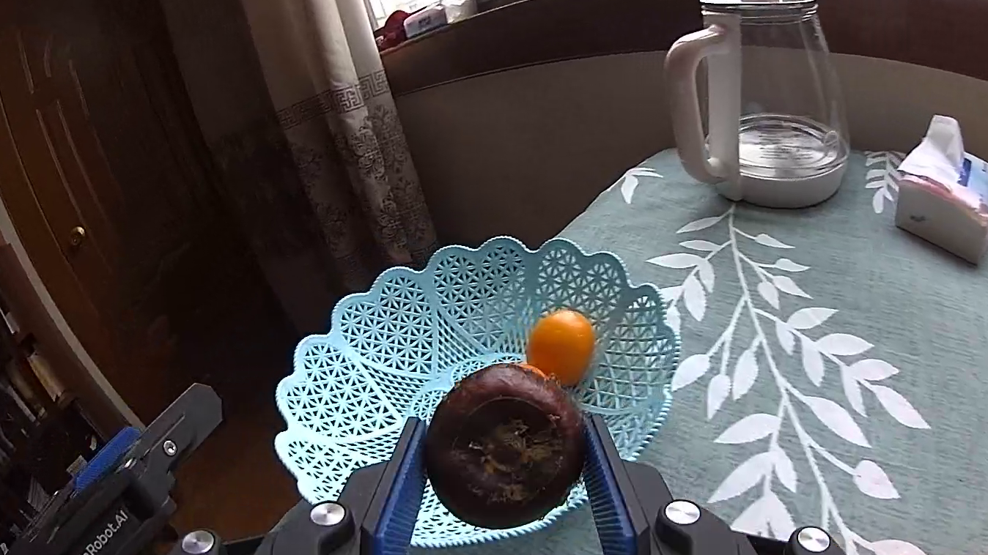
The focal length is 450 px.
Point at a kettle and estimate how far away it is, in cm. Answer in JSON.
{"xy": [766, 101], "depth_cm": 31.4}
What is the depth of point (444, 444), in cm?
10.7
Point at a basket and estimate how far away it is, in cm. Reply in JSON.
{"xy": [377, 386], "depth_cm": 28.5}
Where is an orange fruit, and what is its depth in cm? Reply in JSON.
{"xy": [562, 346], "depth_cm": 24.6}
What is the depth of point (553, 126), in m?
0.725
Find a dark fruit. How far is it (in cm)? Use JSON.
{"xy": [506, 445], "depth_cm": 10.7}
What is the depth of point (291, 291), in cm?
146.6
